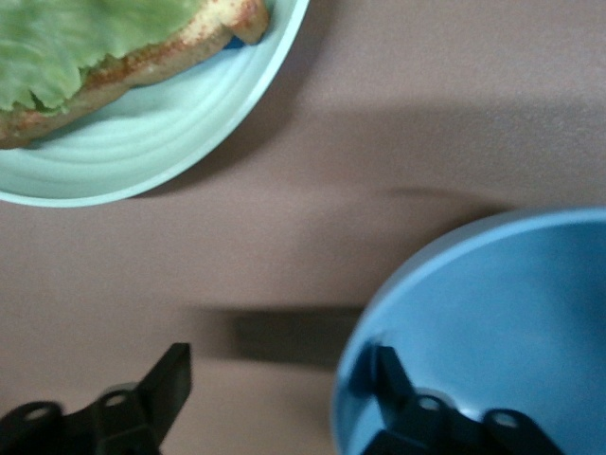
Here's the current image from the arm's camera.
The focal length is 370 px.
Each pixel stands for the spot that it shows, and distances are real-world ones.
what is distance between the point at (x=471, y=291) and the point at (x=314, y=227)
~6.8 centimeters
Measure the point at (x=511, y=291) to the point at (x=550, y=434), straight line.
~6.2 centimeters
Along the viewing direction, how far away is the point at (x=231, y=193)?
~15.4 centimeters
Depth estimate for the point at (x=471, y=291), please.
~14.6 centimeters
